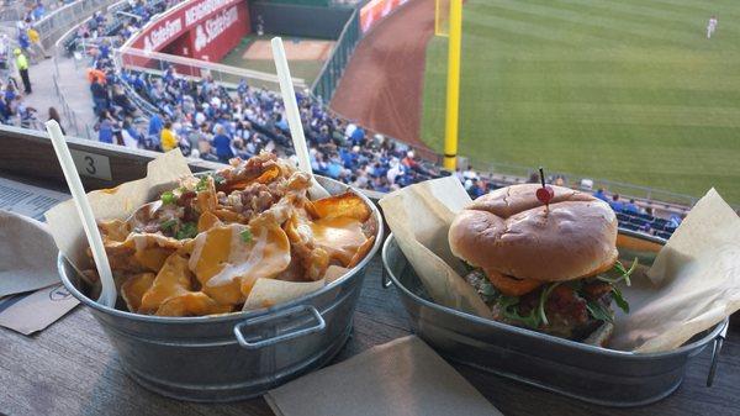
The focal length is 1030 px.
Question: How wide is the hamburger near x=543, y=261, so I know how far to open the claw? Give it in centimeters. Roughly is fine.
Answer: approximately 10 cm

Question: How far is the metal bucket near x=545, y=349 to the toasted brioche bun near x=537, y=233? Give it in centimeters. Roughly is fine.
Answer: approximately 8 cm

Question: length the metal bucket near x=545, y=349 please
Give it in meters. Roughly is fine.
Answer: approximately 0.22 m

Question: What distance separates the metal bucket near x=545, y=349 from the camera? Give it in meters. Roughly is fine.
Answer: approximately 0.67 m

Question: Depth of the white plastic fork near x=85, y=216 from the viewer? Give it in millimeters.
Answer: approximately 643 mm

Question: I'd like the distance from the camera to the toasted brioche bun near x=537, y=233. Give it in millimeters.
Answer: approximately 702 mm

